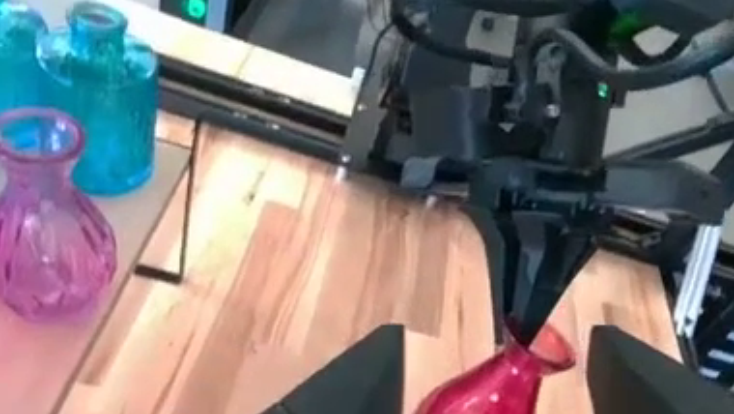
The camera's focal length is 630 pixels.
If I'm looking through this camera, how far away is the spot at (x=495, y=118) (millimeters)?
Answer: 274mm
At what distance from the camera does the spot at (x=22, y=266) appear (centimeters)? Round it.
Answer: 31cm
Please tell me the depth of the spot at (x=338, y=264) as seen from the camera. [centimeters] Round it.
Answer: 63cm
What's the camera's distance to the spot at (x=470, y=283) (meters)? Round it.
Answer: 0.65m
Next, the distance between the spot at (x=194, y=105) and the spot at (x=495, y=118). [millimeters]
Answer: 515mm
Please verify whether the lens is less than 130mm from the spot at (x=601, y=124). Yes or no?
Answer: No
